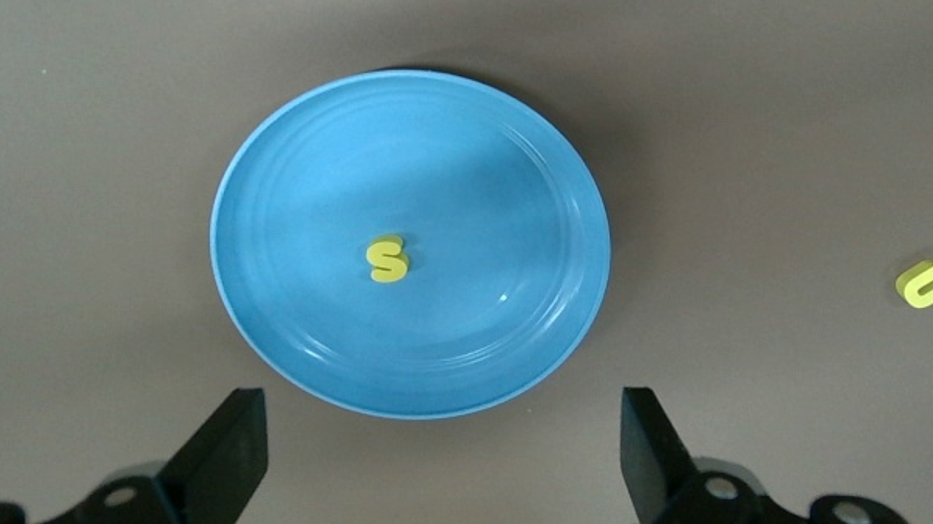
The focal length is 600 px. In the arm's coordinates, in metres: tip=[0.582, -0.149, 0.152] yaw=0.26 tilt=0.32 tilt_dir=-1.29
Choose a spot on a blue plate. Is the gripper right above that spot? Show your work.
Blue plate: pixel (436, 159)
Going straight down, the gripper lands at: (459, 179)
Error right in the picture ≈ -0.011 m
Error up in the picture ≈ 0.011 m
Picture right, in the arm's axes = (cos(yaw), sin(yaw)) = (cos(0.26), sin(0.26)) = (0.966, 0.257)
Picture up, in the arm's axes = (-sin(yaw), cos(yaw)) = (-0.257, 0.966)
Move = error right × picture right + error up × picture up = -0.011 × (0.966, 0.257) + 0.011 × (-0.257, 0.966) = (-0.013, 0.008) m
New position = tip + move = (0.582, -0.149) + (-0.013, 0.008) = (0.569, -0.141) m
Length of the move = √((-0.013)² + 0.008²) = 0.015 m
Lined up (within 0.02 m)? 0.015 < 0.02, so yes
